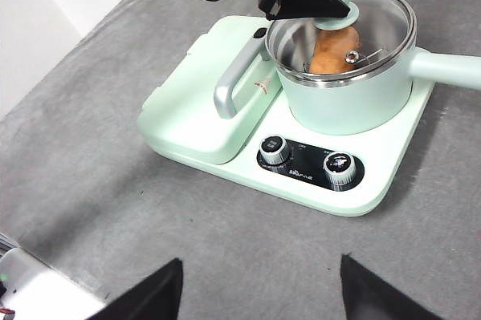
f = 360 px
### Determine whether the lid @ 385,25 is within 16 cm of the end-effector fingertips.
no

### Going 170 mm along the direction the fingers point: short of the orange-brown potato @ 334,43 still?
yes

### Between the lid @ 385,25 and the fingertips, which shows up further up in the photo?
the lid @ 385,25

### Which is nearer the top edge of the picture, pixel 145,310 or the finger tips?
the finger tips

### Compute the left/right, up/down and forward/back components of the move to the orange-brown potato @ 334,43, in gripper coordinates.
8.2 cm to the right, 7.0 cm up, 32.2 cm forward

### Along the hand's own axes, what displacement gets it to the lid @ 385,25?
14.4 cm to the right, 9.0 cm up, 34.8 cm forward

